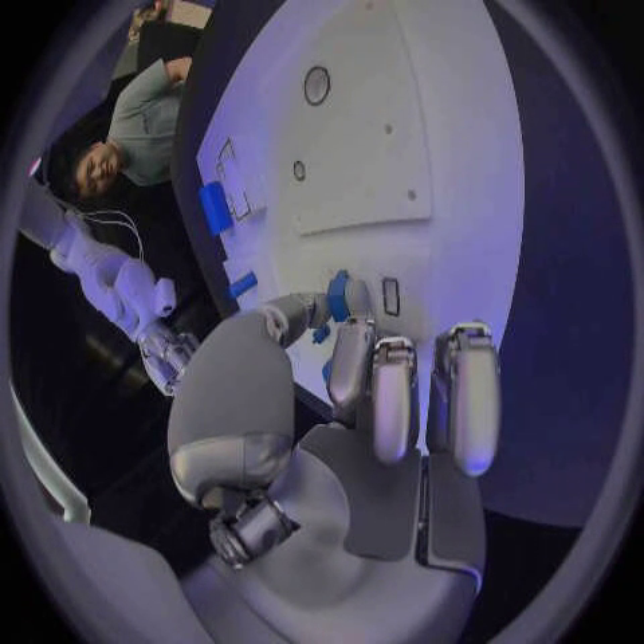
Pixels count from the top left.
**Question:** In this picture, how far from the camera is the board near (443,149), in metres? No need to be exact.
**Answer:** That's 0.07 metres.

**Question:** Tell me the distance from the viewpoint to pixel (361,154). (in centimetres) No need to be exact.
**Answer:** The depth is 9 centimetres.

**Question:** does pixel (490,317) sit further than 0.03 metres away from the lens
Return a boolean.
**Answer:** True

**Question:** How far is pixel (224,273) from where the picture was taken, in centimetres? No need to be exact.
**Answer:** Approximately 36 centimetres.

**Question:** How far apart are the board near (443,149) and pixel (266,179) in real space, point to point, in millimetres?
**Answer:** Roughly 149 millimetres.

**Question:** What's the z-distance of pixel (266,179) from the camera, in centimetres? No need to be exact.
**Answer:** It's 15 centimetres away.

